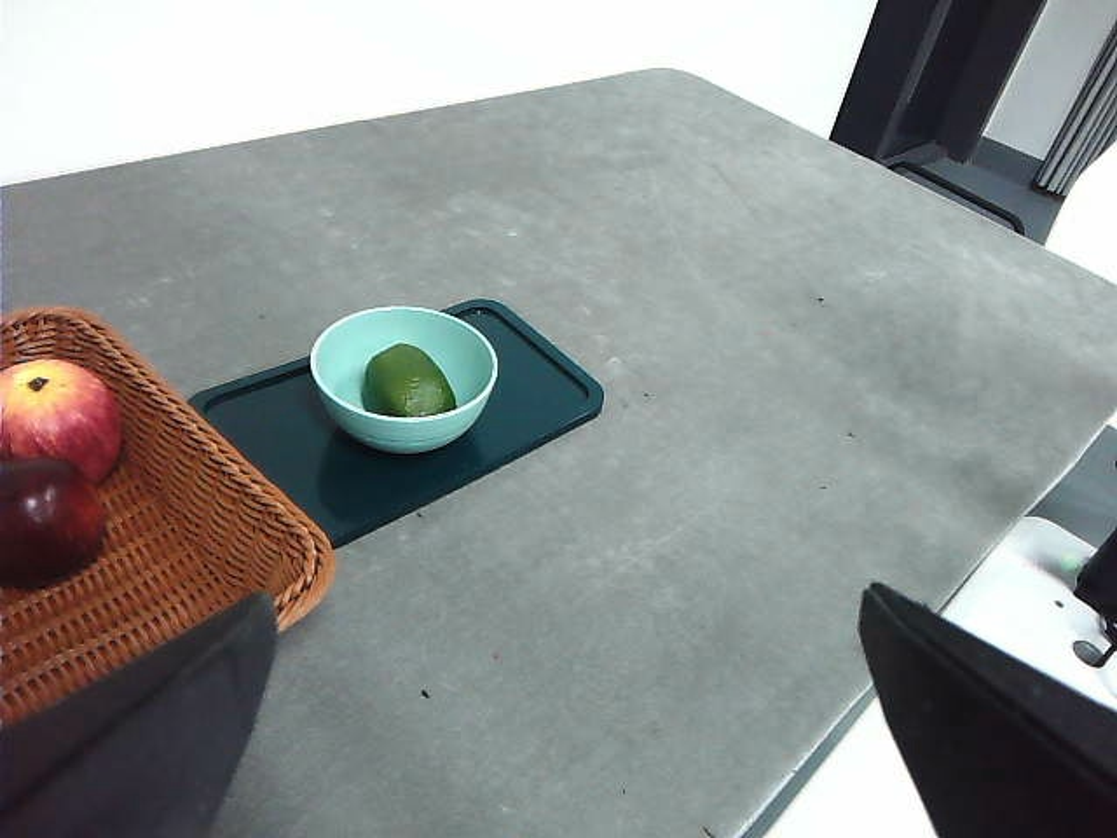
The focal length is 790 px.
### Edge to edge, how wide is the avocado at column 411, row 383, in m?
0.057 metres.

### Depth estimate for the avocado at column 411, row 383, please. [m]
0.534 metres.

